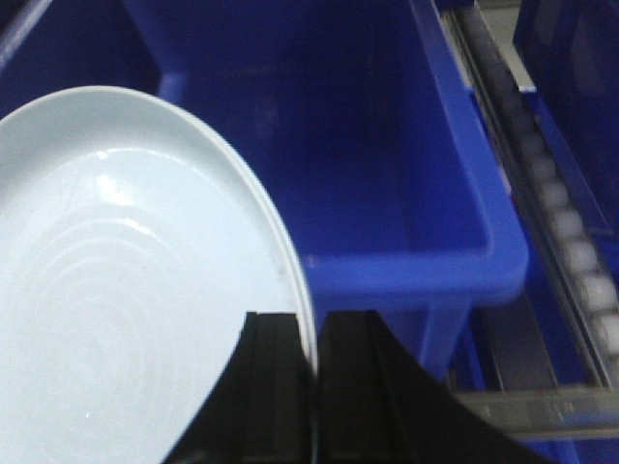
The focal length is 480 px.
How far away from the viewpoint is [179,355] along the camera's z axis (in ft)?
0.465

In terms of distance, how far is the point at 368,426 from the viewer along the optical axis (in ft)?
0.254

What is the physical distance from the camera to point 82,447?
14.8 centimetres

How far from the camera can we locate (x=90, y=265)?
15.7 cm

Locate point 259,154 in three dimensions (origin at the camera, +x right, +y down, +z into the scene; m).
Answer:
(-0.057, -0.071, 0.551)

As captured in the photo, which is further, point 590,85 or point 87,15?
point 87,15

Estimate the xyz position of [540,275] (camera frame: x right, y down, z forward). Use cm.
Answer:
(20.9, 5.5, 43.7)

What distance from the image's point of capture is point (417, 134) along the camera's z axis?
37.5cm

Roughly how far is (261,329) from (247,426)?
0.091ft

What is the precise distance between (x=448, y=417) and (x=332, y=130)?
0.505 metres

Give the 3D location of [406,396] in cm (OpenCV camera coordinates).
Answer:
(1.6, 3.0, 7.9)

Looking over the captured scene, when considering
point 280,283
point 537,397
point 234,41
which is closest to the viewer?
point 280,283

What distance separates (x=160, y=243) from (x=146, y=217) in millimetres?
11

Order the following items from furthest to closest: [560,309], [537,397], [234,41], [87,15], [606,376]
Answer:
1. [234,41]
2. [87,15]
3. [560,309]
4. [606,376]
5. [537,397]

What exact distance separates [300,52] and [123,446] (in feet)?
1.853

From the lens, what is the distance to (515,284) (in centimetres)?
21.6

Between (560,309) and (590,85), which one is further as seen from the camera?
(590,85)

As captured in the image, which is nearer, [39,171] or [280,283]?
[280,283]

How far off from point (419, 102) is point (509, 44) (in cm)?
40.9

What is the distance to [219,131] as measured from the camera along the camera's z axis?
1.910 feet

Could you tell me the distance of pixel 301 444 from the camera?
74 mm

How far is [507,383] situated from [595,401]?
2.42 inches

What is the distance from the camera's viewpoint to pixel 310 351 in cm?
10.2
